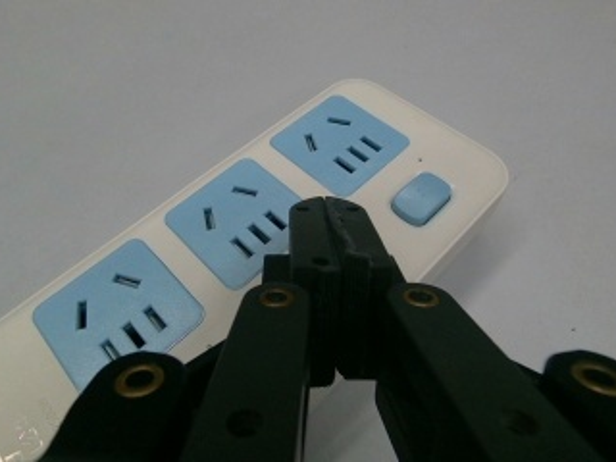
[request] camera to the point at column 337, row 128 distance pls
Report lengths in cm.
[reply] 14 centimeters.
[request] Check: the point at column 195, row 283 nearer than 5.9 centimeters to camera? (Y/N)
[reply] N
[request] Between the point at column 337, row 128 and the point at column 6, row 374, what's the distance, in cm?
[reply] That's roughly 12 centimeters.
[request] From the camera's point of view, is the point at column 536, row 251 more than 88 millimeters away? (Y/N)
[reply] Y
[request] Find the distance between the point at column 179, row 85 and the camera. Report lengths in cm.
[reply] It's about 20 centimeters away.
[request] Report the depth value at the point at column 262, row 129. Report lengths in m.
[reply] About 0.18 meters.
